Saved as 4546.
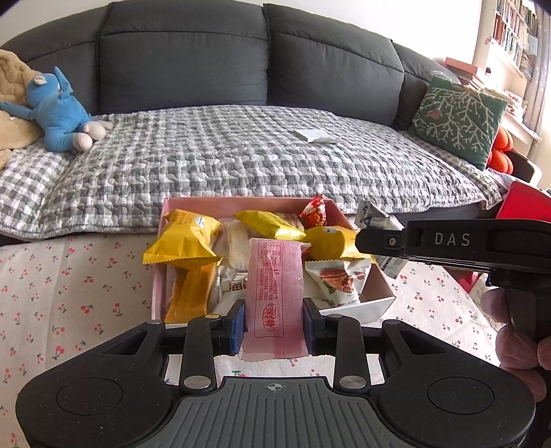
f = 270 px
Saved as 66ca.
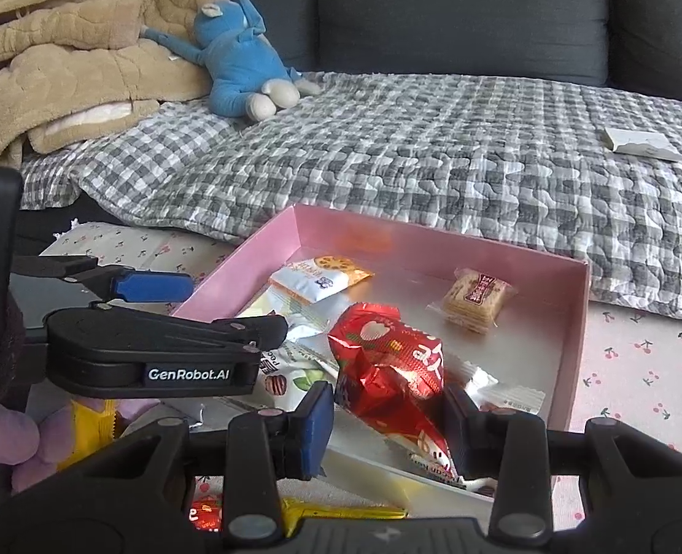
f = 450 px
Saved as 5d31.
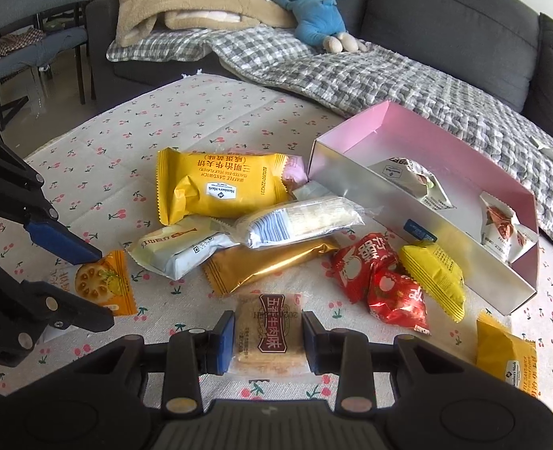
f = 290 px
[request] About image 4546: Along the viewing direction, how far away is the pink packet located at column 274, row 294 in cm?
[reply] 13.3
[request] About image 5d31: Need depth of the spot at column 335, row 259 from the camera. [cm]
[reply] 22.3
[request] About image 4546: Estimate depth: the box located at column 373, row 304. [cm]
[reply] 26.0
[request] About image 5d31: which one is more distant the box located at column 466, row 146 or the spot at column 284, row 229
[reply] box located at column 466, row 146
